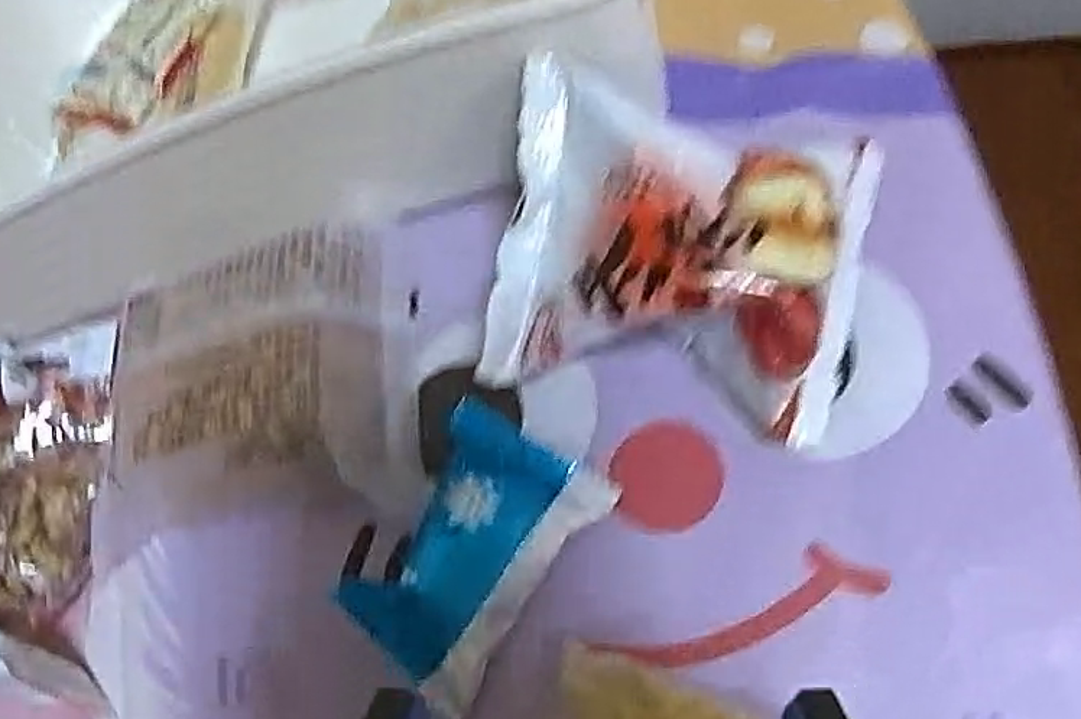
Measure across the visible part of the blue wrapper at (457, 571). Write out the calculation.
Actual size ~ 7.2 cm
Edges: (397, 663), (541, 447)
Size in pixels = sqrt((541 - 397)**2 + (663 - 447)**2) = 260 px
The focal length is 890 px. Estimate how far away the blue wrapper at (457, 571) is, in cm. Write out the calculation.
Depth = focal length * actual size / size in pixels = 890 * 7.2 / 260 = 24.6 cm
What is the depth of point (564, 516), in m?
0.252
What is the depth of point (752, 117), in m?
0.285
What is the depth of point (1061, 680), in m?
0.212
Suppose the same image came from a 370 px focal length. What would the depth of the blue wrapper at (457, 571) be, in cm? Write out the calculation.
Depth = focal length * actual size / size in pixels = 370 * 7.2 / 260 = 10.2 cm
